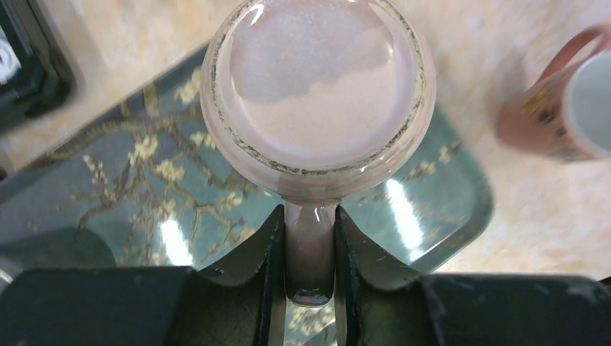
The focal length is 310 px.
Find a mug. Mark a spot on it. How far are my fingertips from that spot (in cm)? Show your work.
Where the fingertips would meet: pixel (310, 213), depth: about 14.9 cm
Mug: pixel (317, 95), depth: about 10.6 cm
Forward = object depth - fingertip depth = 10.6 - 14.9 = -4.3 cm
Right of the fingertips: about 0.2 cm
Down from the fingertips: about -4.6 cm
Total distance = sqrt(forward^2 + right^2 + down^2) = sqrt((-4.3)^2 + 0.2^2 + (-4.6)^2) = 6.3 cm
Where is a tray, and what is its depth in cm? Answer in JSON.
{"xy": [132, 198], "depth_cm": 30.4}
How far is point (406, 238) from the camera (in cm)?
31.9
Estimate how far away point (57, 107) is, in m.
0.292
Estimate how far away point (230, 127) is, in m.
0.106
